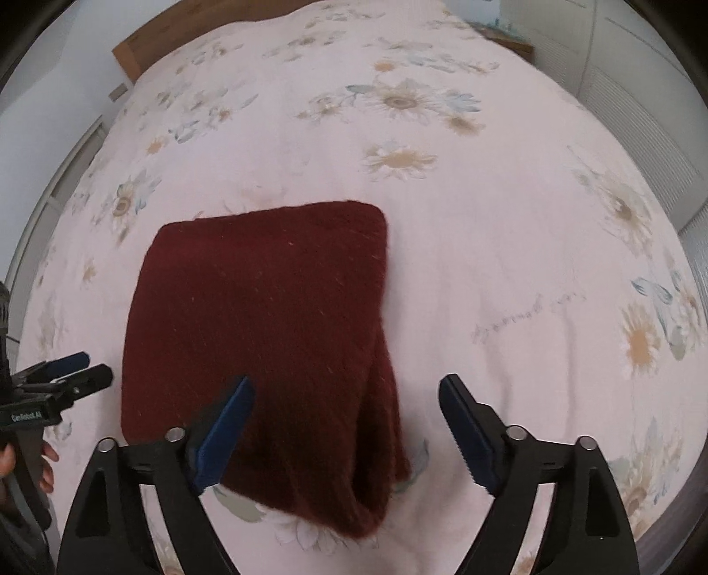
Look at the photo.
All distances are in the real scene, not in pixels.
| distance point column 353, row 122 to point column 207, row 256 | 27 centimetres |
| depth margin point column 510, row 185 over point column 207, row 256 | 5 centimetres |
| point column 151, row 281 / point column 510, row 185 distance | 38 centimetres |
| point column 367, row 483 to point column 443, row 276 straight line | 17 centimetres |
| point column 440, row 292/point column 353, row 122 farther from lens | point column 353, row 122 |
